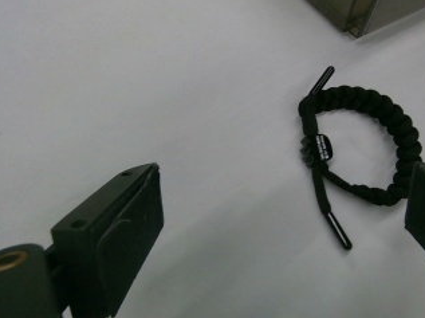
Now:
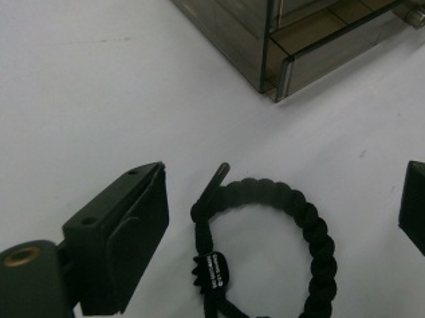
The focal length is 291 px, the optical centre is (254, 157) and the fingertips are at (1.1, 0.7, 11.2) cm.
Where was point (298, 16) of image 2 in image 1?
out of view
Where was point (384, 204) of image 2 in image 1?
out of view
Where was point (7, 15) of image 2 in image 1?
out of view
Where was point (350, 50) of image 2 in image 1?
[419, 1]
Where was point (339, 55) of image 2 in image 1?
[410, 5]
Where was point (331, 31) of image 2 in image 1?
out of view
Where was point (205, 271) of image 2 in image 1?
[314, 147]
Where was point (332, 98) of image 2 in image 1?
[402, 39]
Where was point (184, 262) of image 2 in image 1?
[292, 145]
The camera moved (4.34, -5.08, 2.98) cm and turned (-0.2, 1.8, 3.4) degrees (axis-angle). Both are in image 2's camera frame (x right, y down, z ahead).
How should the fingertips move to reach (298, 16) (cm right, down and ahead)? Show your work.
Match in image 1: out of view, so can't triangulate
Depth by eye ≈ 13.0 cm
Right of the camera = (x - centre x) · depth / focal length = (298 - 254) · 13.0 / 291 = 2.0 cm
Down from the camera = (y - centre y) · depth / focal length = (16 - 157) · 13.0 / 291 = -6.3 cm
Offset = (right, down, depth) - fingertips = (2.0, -6.3, 13.0) - (1.1, 0.7, 11.2) = (0.9, -7.0, 1.8) cm
If I closed now, would that point be between the fingertips? no
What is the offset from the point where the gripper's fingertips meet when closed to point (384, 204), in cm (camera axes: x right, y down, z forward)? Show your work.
Match in image 1: out of view, so can't triangulate
Depth by eye ≈ 13.8 cm
Right of the camera = (x - centre x) · depth / focal length = (384 - 254) · 13.8 / 291 = 6.2 cm
Down from the camera = (y - centre y) · depth / focal length = (204 - 157) · 13.8 / 291 = 2.2 cm
Offset = (right, down, depth) - fingertips = (6.2, 2.2, 13.8) - (1.1, 0.7, 11.2) = (5.1, 1.5, 2.6) cm
If I closed now, would that point be between the fingertips? no
